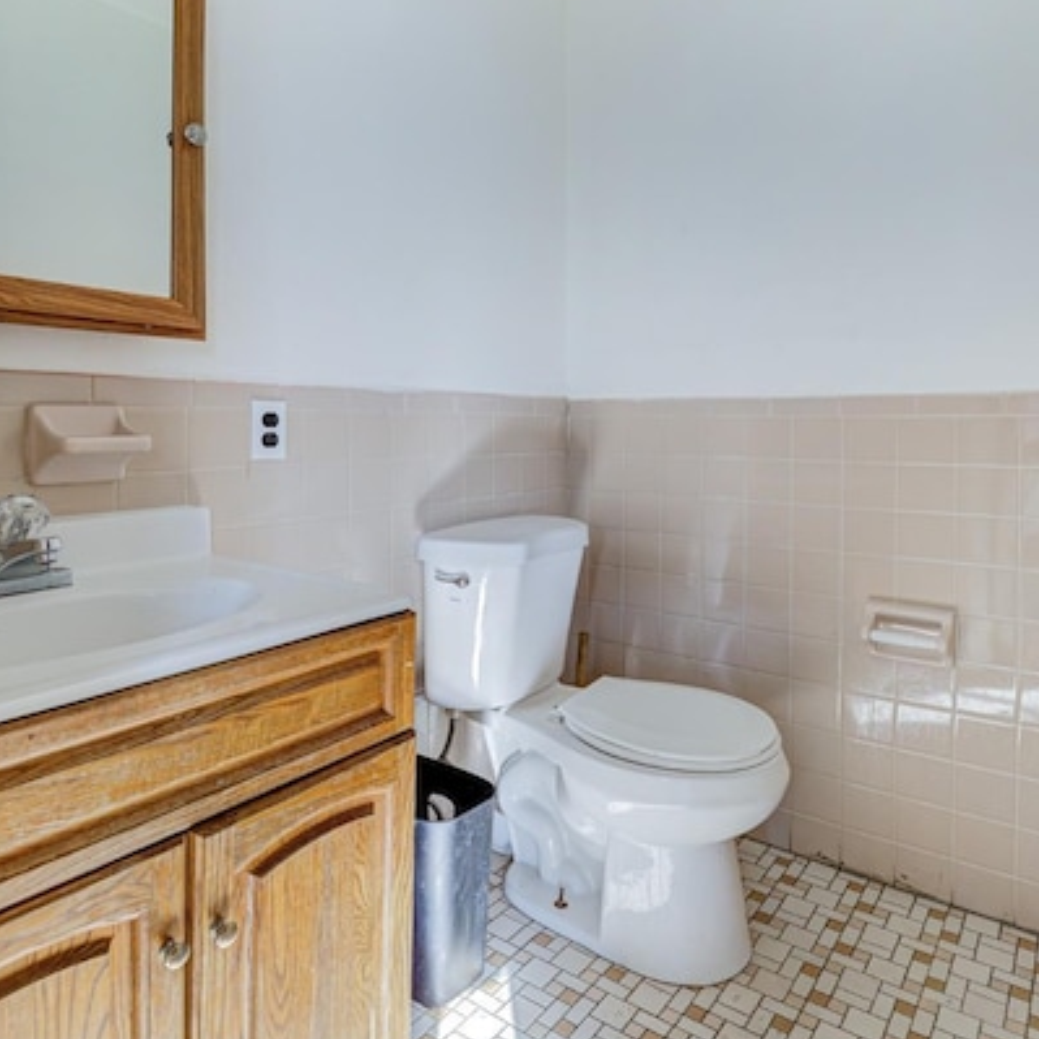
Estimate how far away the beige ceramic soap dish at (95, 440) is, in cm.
112.7
